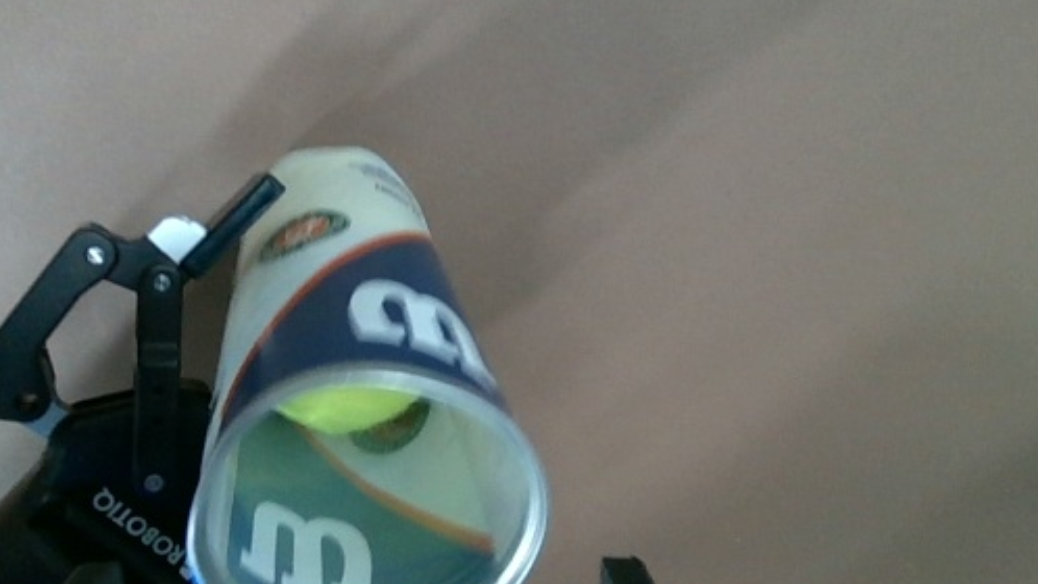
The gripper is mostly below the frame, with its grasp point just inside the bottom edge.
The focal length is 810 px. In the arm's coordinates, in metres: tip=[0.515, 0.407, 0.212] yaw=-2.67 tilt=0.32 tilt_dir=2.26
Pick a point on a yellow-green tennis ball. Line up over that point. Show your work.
Yellow-green tennis ball: pixel (332, 411)
Where the gripper would land: (360, 460)
Error right in the image ≈ -0.006 m
Error up in the image ≈ 0.010 m
Image right, in the arm's axes = (cos(yaw), sin(yaw)) = (cos(-2.67), sin(-2.67)) = (-0.891, -0.454)
Image up, in the arm's axes = (-sin(yaw), cos(yaw)) = (0.454, -0.891)
Move = error right × image right + error up × image up = -0.006 × (-0.891, -0.454) + 0.010 × (0.454, -0.891) = (0.010, -0.006) m
Goal = tip + move = (0.515, 0.407) + (0.010, -0.006) = (0.525, 0.401) m
Distance to move = √(0.010² + (-0.006)²) = 0.012 m
Lined up already (within 0.02 m)? 0.012 < 0.02, so yes
